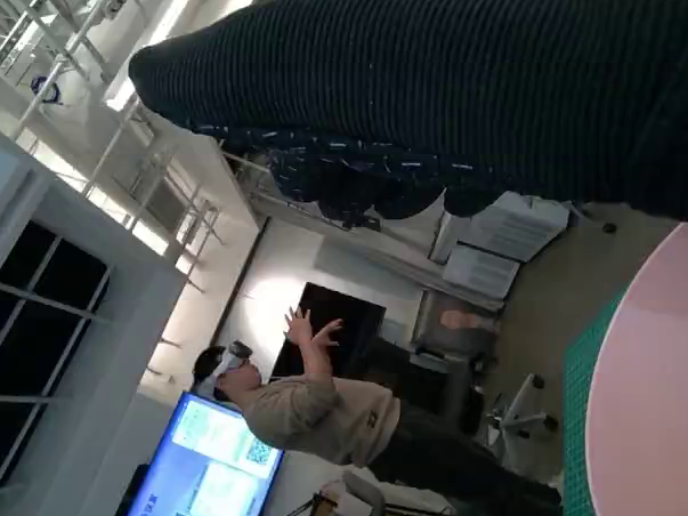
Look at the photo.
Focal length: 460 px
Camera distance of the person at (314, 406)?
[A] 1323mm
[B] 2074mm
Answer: [A] 1323mm
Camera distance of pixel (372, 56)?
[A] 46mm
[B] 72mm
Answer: [B] 72mm
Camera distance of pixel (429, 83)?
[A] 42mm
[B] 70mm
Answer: [B] 70mm
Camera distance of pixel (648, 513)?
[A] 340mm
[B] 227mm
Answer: [B] 227mm
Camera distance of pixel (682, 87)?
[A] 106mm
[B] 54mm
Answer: [B] 54mm
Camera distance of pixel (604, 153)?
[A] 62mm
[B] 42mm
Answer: [A] 62mm
